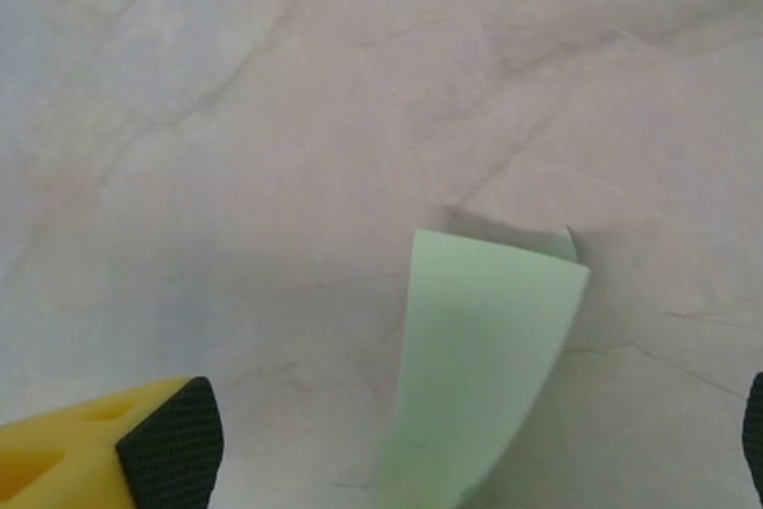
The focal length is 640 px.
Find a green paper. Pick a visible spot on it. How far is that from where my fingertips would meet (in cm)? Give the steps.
Where the fingertips would meet: at (481, 408), depth ≈ 9.3 cm
Green paper: at (490, 307), depth ≈ 27.7 cm
Forward = object depth - fingertip depth = 27.7 - 9.3 = 18.4 cm
Right of the fingertips ≈ 0.7 cm
Down from the fingertips ≈ 2.6 cm
Straight-line distance = √(forward² + right² + down²) = √(18.4² + 0.7² + 2.6²) = 18.6 cm
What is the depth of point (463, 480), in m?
0.28
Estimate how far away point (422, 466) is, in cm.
29.0
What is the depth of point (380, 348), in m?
0.31
